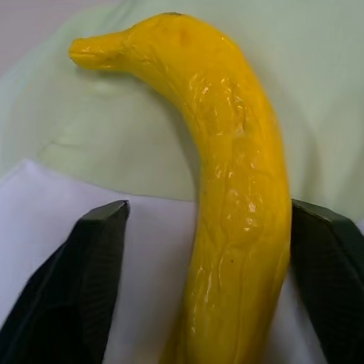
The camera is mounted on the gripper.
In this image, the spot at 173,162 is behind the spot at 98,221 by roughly 4 centimeters.
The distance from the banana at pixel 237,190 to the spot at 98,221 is 4 centimeters.
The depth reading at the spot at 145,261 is 10 centimeters.
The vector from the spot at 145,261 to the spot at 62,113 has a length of 7 centimeters.
